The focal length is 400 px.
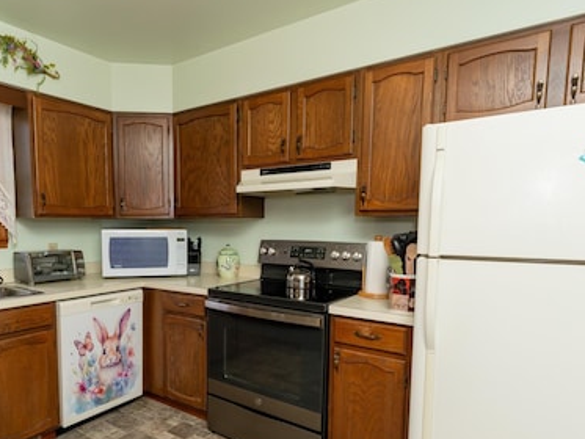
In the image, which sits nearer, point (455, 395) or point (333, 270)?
point (455, 395)

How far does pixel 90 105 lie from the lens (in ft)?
8.87

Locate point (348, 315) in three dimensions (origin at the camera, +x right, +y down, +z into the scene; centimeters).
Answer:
(25, 47, 194)

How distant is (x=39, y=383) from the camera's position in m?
1.94

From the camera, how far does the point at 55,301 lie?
2.06m

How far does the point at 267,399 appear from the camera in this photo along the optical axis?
82.8 inches

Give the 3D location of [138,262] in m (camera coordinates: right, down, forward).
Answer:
(-1.11, 0.31, 2.70)

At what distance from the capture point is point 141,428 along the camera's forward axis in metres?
2.25

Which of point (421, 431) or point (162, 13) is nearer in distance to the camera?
point (421, 431)

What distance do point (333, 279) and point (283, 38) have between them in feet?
4.95

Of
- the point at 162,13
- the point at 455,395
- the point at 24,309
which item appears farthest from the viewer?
the point at 162,13

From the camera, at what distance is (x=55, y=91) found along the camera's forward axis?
249 cm

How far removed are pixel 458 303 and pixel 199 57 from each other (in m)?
2.33

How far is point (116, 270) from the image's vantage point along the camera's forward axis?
2.63m

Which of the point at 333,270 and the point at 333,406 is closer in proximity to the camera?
the point at 333,406

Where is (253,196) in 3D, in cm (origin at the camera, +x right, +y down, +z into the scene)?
(-30, -15, 281)

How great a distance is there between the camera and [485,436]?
1514mm

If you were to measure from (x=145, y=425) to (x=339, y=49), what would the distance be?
2517mm

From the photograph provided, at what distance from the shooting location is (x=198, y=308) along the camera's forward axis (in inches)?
95.1

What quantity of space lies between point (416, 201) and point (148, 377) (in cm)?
207

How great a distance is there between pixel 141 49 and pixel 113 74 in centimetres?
34

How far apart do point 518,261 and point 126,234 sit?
223 centimetres

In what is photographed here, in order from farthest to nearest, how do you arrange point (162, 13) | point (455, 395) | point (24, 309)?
point (162, 13) > point (24, 309) > point (455, 395)
